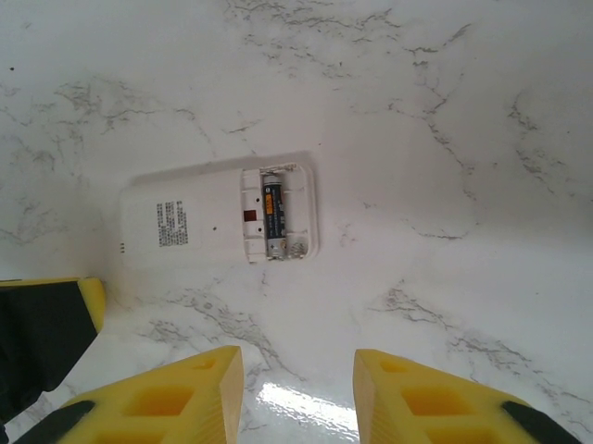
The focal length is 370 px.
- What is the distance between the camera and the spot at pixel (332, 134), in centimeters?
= 19.5
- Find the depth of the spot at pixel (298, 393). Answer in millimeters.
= 199
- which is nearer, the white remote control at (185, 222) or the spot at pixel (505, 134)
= spot at pixel (505, 134)
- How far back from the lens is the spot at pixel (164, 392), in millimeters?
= 71
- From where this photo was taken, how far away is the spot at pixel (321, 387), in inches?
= 7.6
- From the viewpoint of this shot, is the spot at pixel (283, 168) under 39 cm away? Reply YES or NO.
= YES.
